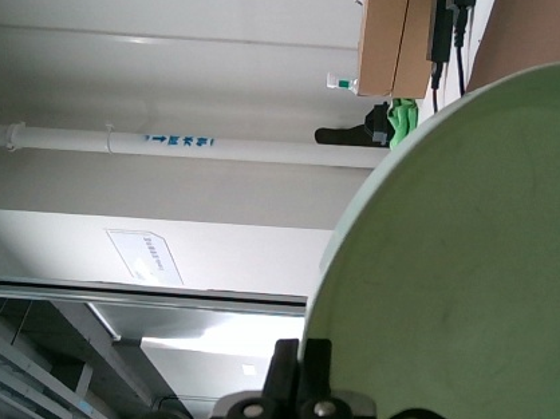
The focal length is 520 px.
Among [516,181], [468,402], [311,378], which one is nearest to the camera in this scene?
[311,378]

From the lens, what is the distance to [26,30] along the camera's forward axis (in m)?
2.983

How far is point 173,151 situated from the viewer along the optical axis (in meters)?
3.216

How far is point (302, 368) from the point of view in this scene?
0.472 ft

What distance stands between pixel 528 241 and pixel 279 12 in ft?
8.707

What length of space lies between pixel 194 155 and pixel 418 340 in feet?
10.212

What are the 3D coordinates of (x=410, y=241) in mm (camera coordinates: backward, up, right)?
(-155, -10, 40)

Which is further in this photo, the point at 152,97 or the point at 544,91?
the point at 152,97

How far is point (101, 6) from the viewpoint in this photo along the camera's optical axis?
2.773 meters

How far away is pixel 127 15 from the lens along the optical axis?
279.4 centimetres

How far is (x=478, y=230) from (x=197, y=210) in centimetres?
304.3

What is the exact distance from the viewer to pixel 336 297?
15.2 cm

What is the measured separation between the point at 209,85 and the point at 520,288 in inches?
119.36

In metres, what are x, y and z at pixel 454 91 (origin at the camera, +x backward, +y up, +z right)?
(-0.695, 0.164, 0.244)

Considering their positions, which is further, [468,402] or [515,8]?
[515,8]

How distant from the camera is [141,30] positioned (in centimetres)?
284.8

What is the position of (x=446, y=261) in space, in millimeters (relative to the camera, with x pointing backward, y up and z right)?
(-164, -17, 54)

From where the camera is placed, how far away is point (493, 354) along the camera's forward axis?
0.185 m

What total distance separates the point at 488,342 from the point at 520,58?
0.333 m

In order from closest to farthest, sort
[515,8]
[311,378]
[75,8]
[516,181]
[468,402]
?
[311,378], [516,181], [468,402], [515,8], [75,8]

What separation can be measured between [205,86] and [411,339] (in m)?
3.053

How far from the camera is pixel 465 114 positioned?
0.460 ft

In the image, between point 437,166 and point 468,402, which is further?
point 468,402
